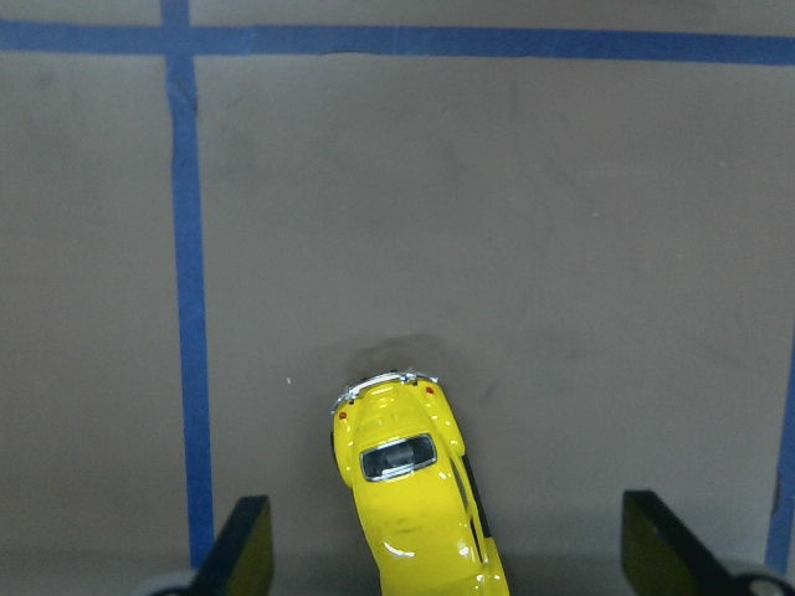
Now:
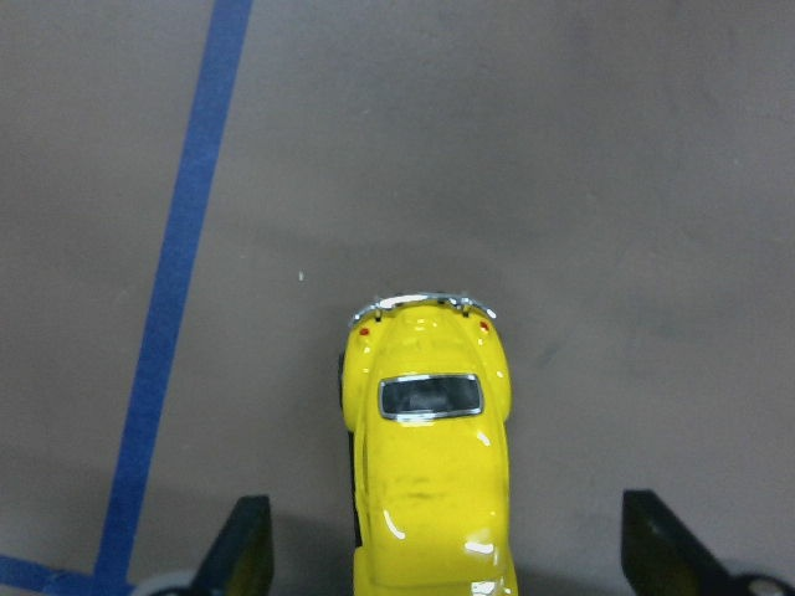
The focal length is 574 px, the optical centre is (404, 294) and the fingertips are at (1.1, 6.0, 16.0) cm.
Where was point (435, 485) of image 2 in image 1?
[413, 521]
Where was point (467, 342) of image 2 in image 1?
[418, 406]
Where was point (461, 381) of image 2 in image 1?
[418, 440]
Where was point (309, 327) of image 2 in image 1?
[305, 417]
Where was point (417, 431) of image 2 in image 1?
[393, 485]
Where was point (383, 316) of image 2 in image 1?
[354, 400]
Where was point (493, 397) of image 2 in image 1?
[445, 444]
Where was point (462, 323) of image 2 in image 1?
[413, 392]
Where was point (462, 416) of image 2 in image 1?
[423, 467]
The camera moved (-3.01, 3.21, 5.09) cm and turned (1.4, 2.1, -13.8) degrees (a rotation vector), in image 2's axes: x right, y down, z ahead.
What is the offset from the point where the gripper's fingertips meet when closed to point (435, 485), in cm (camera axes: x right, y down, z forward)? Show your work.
Same point in image 1: (413, 521)
Lens distortion: small
With the camera's turn undone = (413, 521) rotated by (-1.4, -2.1, 13.8) degrees = (335, 531)
Shift in x = 335 - 435 = -100 px
Pixels from centre = 335 - 404 = -69 px
Depth = (focal length * move right - pixels from centre * move ahead) / shift = (574 * (-3.01) - (-69) * 5.09) / (-100) = (-1727.74 - (-351.21)) / (-100) = -1376.53 / (-100) = 13.8 cm
Right of the camera = (x - centre x) * depth / focal length = (435 - 404) * 13.8 / 574 = 0.7 cm
Down from the camera = (y - centre y) * depth / focal length = (485 - 294) * 13.8 / 574 = 4.6 cm
Offset = (right, down, depth) - fingertips = (0.7, 4.6, 13.8) - (1.1, 6.0, 16.0) = (-0.4, -1.4, -2.2) cm
Would closing now pinch that exact spot? maybe
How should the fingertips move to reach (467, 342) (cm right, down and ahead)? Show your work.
Same point in image 1: (418, 406)
Lens distortion: small
With the camera's turn undone = (418, 406) rotated by (-1.4, -2.1, 13.8) degrees = (368, 418)
Shift in x = 368 - 467 = -99 px
Pixels from centre = 368 - 404 = -36 px
Depth = (focal length * move right - pixels from centre * move ahead) / shift = (574 * (-3.01) - (-36) * 5.09) / (-99) = (-1727.74 - (-183.24)) / (-99) = -1544.5 / (-99) = 15.6 cm
Right of the camera = (x - centre x) * depth / focal length = (467 - 404) * 15.6 / 574 = 1.7 cm
Down from the camera = (y - centre y) * depth / focal length = (342 - 294) * 15.6 / 574 = 1.3 cm
Offset = (right, down, depth) - fingertips = (1.7, 1.3, 15.6) - (1.1, 6.0, 16.0) = (0.6, -4.7, -0.4) cm
Would closing now pinch that exact spot? no
